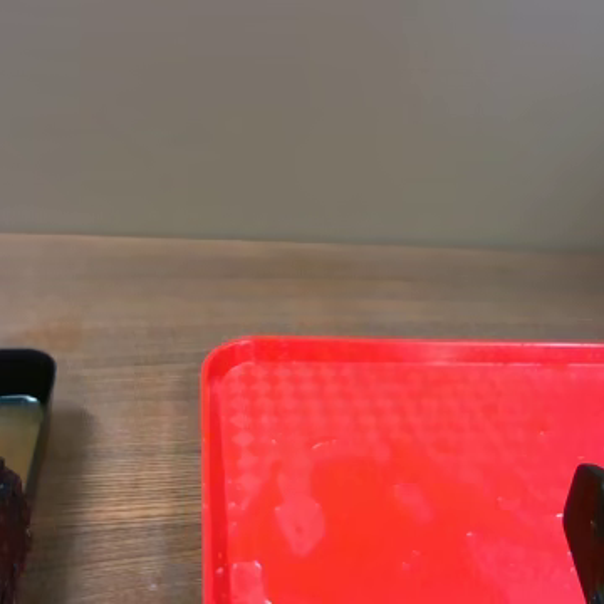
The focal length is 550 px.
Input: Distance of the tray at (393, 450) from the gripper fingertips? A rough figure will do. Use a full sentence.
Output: The tray at (393, 450) lies roughly 270 mm from the fingertips.
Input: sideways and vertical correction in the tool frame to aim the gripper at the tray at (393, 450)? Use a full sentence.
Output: In the gripper's frame, pointing the fingers straight at the tray at (393, 450) calls for a shift of 63 mm to the right and 167 mm down.
